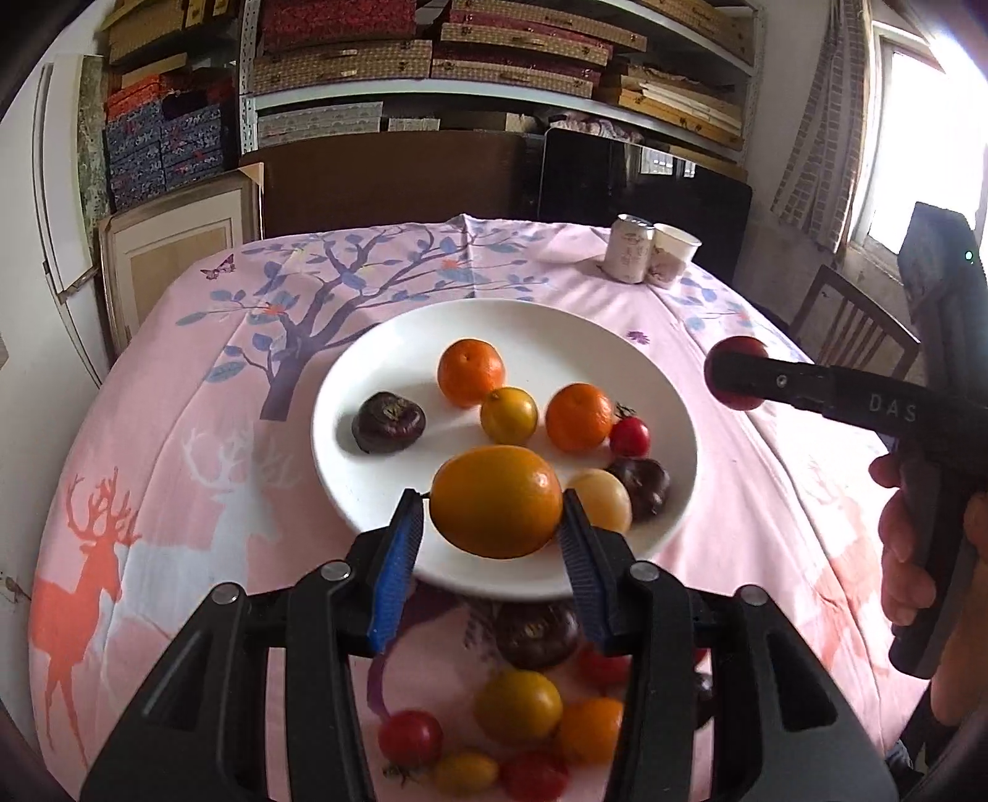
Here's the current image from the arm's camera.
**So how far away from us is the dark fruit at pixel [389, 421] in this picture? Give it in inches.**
The distance from the camera to the dark fruit at pixel [389, 421] is 9.1 inches.

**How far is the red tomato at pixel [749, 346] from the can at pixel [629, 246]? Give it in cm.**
The red tomato at pixel [749, 346] and the can at pixel [629, 246] are 37.2 centimeters apart.

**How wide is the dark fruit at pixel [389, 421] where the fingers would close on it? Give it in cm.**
To fit around the dark fruit at pixel [389, 421], the fingers should spread 4.2 centimeters.

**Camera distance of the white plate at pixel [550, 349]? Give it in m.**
The range from the camera to the white plate at pixel [550, 349] is 0.326 meters.

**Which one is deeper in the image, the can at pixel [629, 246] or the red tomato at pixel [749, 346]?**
Of the pair the red tomato at pixel [749, 346] and the can at pixel [629, 246], the one farther out is the can.

